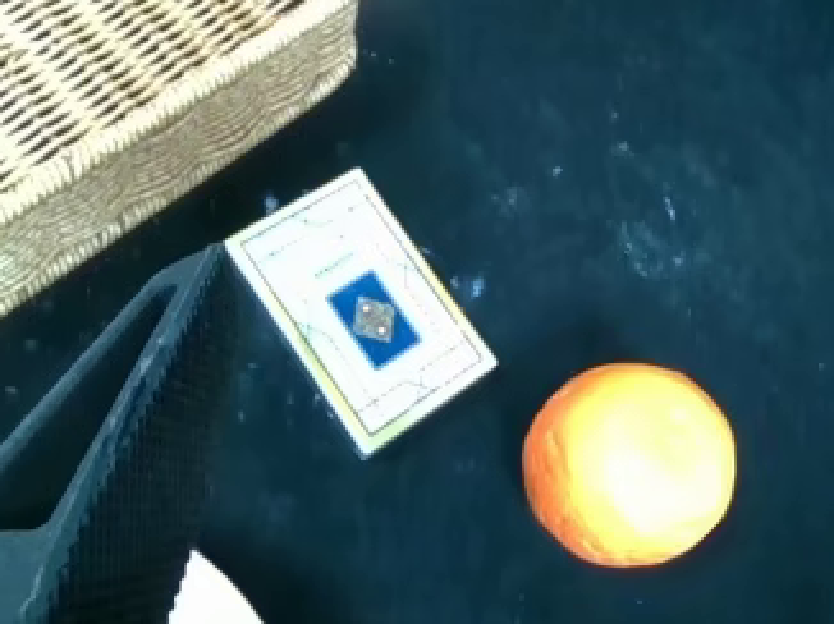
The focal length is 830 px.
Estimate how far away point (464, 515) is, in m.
0.310
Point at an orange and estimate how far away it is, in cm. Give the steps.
Pixel: (630, 443)
Opposite edges: (524, 476), (733, 453)
Size in the image = √((733 − 524)² + (476 − 453)²) = 210 px
Actual size ≈ 7.0 cm
Distance from the camera = focal length × actual size ÷ size in the image = 830 × 7.0 ÷ 210 = 27.7 cm
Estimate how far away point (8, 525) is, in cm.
7.6
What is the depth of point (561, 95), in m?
0.375
